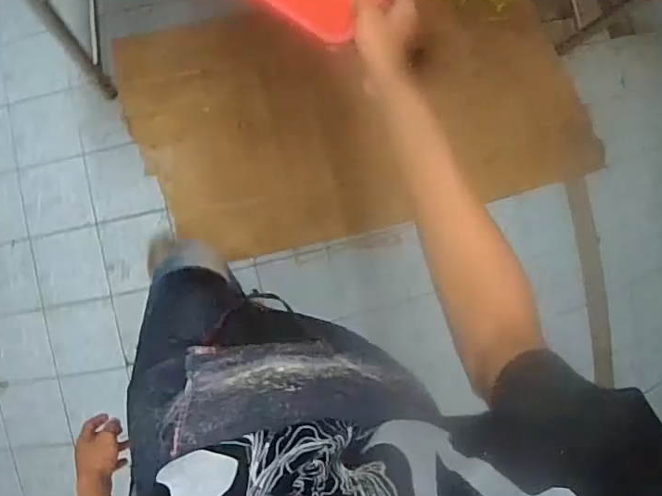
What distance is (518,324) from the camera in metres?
0.452

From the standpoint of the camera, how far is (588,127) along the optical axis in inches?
71.96

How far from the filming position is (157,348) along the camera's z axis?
681 mm

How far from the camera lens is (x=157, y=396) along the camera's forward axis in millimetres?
586

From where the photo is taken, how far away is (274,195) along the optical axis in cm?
165.3

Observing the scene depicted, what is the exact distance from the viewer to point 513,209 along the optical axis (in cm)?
182.9

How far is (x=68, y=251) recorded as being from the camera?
1474mm

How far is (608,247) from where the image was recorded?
69.43 inches
